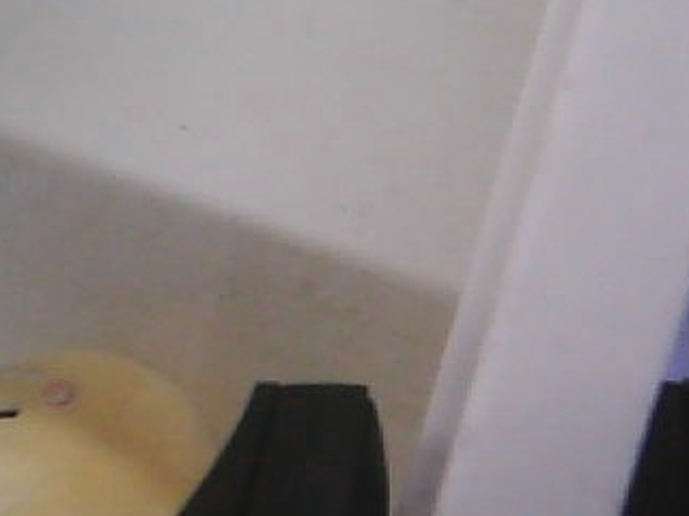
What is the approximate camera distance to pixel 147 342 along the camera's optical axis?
315mm

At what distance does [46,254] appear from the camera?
12.76 inches

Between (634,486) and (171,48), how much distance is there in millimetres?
251

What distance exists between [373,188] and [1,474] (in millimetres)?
117

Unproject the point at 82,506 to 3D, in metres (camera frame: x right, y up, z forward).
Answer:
(-0.055, -0.053, 0.247)

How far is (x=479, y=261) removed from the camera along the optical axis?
0.094 m

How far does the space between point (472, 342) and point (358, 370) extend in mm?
212

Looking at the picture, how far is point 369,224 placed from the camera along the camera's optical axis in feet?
0.992

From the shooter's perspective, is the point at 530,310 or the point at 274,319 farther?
the point at 274,319

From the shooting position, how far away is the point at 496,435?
8.5 centimetres

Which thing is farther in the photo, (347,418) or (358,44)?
(358,44)

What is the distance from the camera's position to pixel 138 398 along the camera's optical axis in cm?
28.0

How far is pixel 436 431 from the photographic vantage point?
90mm

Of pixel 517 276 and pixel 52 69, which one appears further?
pixel 52 69

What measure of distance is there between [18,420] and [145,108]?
0.328ft

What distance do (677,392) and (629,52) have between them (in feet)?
0.116

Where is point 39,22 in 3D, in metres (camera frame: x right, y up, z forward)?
(-0.089, 0.070, 0.328)

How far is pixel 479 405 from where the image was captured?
0.085 meters

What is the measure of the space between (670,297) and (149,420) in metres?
0.207

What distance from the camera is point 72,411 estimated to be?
10.32 inches

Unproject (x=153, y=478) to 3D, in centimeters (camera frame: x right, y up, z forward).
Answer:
(-4.2, -4.9, 25.5)
